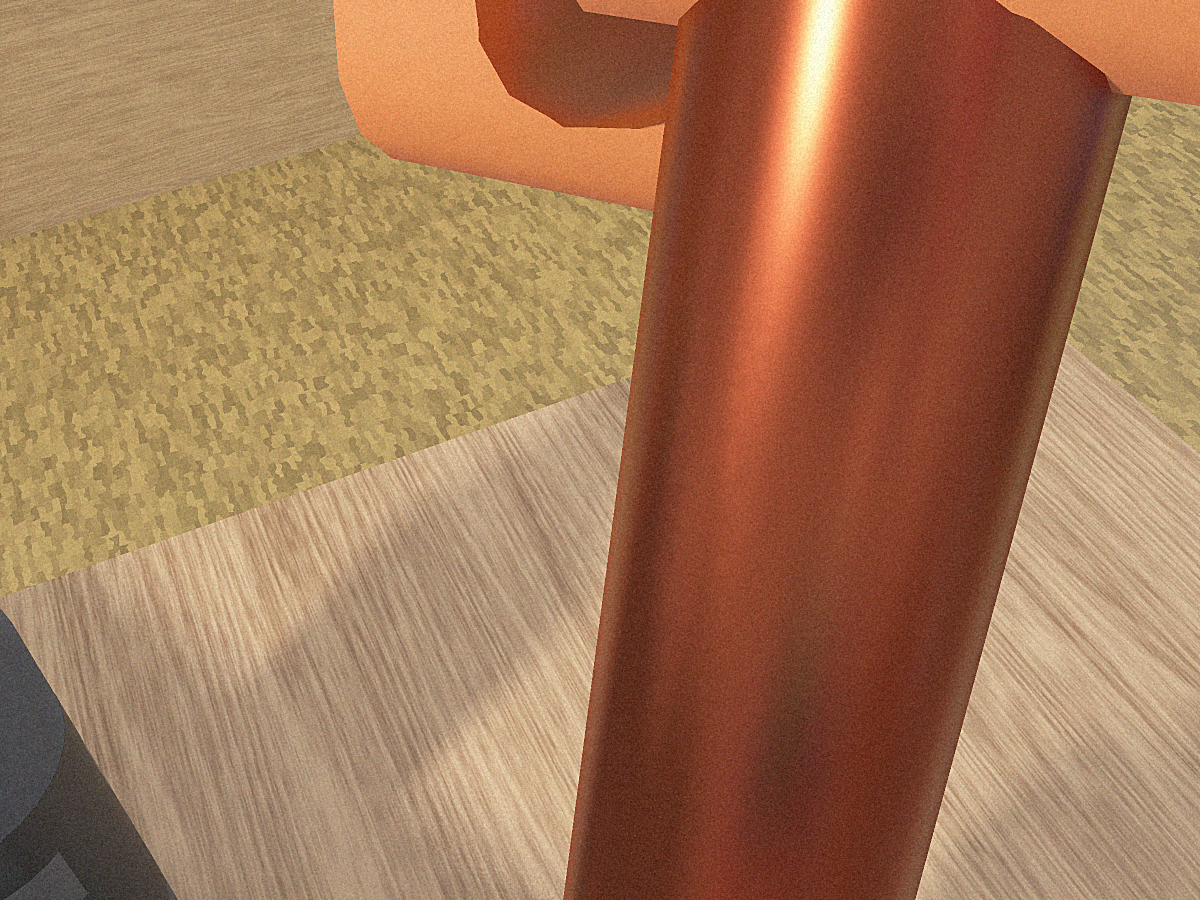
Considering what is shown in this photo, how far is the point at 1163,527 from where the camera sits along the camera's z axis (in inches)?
24.17

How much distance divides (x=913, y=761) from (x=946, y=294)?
78 mm

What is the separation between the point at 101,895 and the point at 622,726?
0.879 ft

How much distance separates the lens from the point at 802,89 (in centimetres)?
16.2

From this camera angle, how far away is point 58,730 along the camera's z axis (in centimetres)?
37.7

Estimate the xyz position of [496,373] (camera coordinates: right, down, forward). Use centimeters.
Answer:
(-17.3, -12.8, 214.7)

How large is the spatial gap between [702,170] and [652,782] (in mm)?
98

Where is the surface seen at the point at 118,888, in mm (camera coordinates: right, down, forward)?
(-155, 141, 414)

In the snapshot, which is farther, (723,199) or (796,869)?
(796,869)

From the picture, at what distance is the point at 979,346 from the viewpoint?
17.3 centimetres

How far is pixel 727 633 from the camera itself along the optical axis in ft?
0.631

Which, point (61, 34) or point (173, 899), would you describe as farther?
point (61, 34)

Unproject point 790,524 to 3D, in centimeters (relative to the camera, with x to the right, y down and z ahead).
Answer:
(2.7, 1.1, 18.2)

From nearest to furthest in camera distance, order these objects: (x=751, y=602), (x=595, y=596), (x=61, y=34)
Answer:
(x=751, y=602) → (x=595, y=596) → (x=61, y=34)

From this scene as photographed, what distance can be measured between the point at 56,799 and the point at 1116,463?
507 mm

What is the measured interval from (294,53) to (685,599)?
2.545 metres

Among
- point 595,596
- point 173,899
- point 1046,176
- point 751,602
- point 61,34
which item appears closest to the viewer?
point 1046,176

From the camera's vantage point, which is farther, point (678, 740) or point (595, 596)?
point (595, 596)

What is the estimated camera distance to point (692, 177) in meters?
0.178

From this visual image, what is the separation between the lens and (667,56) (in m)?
0.236

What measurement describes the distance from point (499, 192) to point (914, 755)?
2407mm

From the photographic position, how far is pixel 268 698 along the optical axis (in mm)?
568

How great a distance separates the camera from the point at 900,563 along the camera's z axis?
0.602ft
